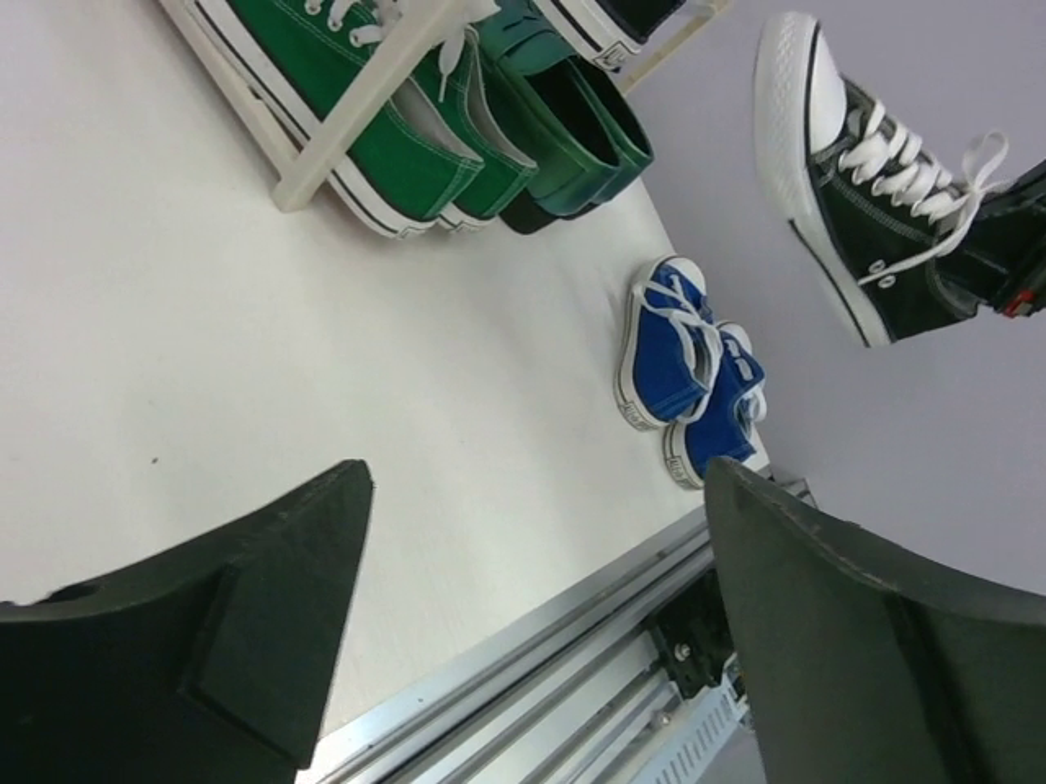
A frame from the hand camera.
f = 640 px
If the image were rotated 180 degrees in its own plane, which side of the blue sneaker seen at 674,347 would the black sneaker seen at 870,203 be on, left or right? left
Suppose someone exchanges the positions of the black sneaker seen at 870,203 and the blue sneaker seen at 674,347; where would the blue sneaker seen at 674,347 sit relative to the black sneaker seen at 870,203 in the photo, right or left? right
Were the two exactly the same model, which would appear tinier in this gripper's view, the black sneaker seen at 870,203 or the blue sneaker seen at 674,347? the blue sneaker
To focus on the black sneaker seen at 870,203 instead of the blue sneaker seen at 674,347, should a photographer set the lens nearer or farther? nearer
